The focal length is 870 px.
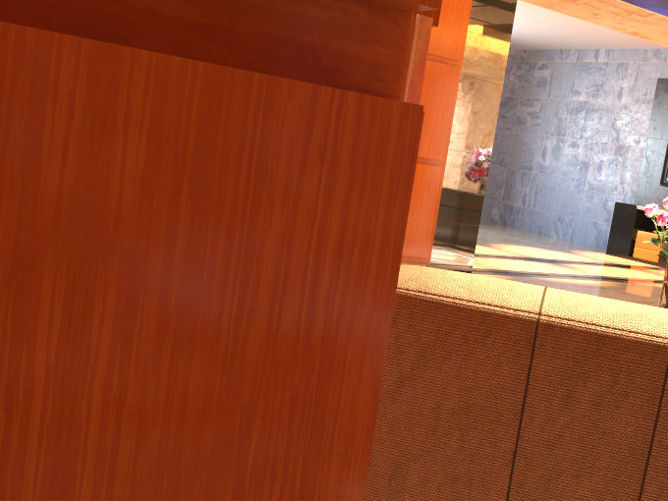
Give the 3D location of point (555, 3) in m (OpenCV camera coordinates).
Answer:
(2.12, -2.37, 8.27)

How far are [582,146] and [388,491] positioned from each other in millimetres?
15292

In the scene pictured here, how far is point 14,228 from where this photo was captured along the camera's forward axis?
0.36 m

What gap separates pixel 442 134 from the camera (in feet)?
22.8

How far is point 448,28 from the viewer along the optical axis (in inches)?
268

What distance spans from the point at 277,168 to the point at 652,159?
584 inches

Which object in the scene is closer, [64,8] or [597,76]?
[64,8]

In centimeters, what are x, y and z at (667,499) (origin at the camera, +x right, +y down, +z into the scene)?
(37, 28, 95)

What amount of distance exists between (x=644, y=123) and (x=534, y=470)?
14511mm

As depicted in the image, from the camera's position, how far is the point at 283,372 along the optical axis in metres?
0.44

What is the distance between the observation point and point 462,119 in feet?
23.3

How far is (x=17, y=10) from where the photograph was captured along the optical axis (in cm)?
37

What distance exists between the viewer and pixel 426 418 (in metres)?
1.02

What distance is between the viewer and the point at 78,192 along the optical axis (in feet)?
1.22

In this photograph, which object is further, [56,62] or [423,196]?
[423,196]

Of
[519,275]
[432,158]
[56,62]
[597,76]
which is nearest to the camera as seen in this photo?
[56,62]

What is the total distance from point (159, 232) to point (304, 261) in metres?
0.08

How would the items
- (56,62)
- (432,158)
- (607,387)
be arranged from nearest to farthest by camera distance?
(56,62), (607,387), (432,158)

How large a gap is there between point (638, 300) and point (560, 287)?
79 centimetres

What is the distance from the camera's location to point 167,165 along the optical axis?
0.39 metres

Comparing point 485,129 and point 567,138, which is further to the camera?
point 567,138

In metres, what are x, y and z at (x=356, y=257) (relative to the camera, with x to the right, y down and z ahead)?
(0.01, 0.00, 0.45)

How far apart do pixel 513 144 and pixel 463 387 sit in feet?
54.2
